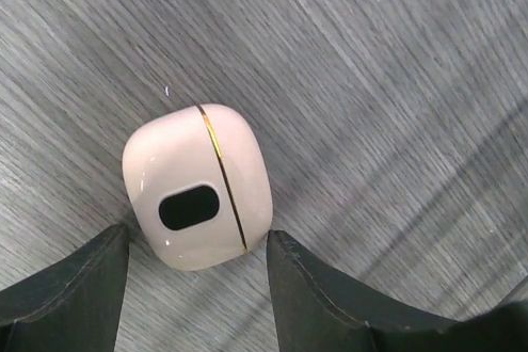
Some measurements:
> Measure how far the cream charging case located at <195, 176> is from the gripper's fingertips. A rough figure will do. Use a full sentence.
The gap between the jaw tips and the cream charging case located at <195, 176> is about 3 cm.
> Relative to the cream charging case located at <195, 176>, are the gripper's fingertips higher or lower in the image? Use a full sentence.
In the image, the gripper's fingertips appear lower than the cream charging case located at <195, 176>.
